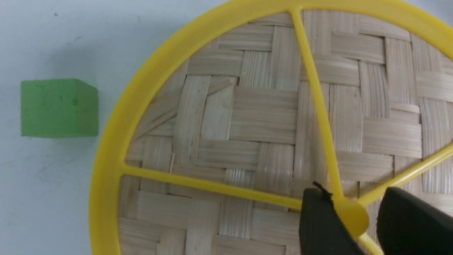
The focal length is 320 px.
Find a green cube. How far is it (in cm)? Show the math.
Position in the image: (58, 101)
Edges: (58, 79), (60, 137)
Size in pixels = √((60 - 58)² + (137 - 79)²) = 58 px
Actual size ≈ 3.7 cm
Distance = focal length × actual size / size in pixels = 320 × 3.7 / 58 = 20.4 cm
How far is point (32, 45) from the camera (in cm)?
24.3
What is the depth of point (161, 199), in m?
0.149
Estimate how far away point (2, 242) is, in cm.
22.8
